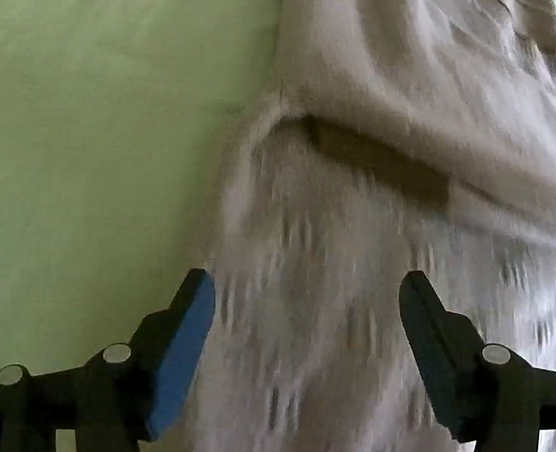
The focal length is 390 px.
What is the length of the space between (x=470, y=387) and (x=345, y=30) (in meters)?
0.19

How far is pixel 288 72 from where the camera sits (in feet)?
0.59

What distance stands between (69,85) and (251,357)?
0.486 ft

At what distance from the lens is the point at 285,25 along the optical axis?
19.5 centimetres

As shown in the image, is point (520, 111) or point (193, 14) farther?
point (520, 111)

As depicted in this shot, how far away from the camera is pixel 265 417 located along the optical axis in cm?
14.9

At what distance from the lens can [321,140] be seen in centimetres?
18.8

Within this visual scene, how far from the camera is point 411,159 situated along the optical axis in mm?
191

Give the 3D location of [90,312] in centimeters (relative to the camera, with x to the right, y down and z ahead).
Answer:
(-7.5, 3.6, 14.1)

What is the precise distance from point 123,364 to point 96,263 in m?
0.08

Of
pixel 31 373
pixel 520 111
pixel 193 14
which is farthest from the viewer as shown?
pixel 520 111

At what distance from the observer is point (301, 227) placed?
0.17 meters

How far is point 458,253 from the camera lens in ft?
0.67

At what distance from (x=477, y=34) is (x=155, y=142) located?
26.6cm

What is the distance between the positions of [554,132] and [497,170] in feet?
0.43

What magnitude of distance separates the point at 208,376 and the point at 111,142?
0.354ft

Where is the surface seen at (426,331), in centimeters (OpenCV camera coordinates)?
(3.6, 2.7, 9.0)

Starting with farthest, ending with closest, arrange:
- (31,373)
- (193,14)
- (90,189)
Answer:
1. (193,14)
2. (90,189)
3. (31,373)

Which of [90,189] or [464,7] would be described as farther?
[464,7]

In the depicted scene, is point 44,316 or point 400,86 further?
point 400,86

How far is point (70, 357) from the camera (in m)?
0.13

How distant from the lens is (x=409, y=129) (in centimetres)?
17.7

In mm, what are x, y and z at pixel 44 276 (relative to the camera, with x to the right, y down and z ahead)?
(-95, 23, 138)
